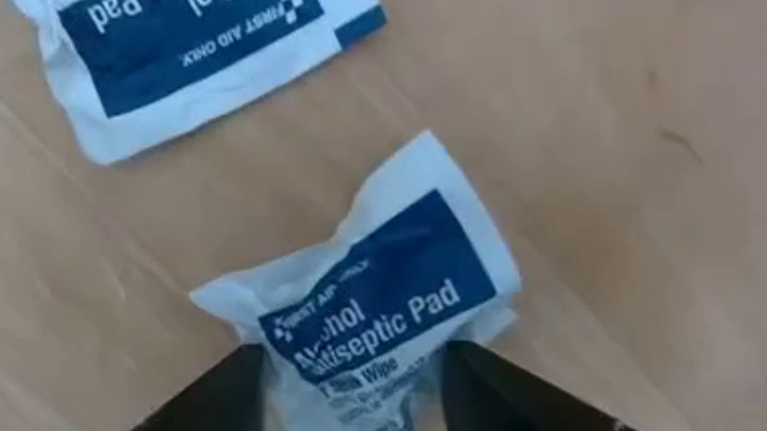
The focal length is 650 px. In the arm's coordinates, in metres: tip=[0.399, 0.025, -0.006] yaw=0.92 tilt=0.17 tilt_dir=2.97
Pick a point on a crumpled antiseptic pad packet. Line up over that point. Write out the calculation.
Crumpled antiseptic pad packet: at (371, 317)
Spot straight below the gripper: (351, 366)
Gap right in the image ~ 0.003 m
Gap up in the image ~ 0.013 m
Image right, in the arm's axes = (cos(yaw), sin(yaw)) = (cos(0.92), sin(0.92)) = (0.606, 0.796)
Image up, in the arm's axes = (-sin(yaw), cos(yaw)) = (-0.796, 0.606)
Move = gap right * image right + gap up * image up = 0.003 * (0.606, 0.796) + 0.013 * (-0.796, 0.606) = (-0.009, 0.010) m
Target = tip + move = (0.399, 0.025) + (-0.009, 0.010) = (0.390, 0.035) m
Length of the move = sqrt((-0.009)**2 + 0.010**2) = 0.013 m
Lined up already (within 0.02 m)? 0.013 < 0.02, so yes
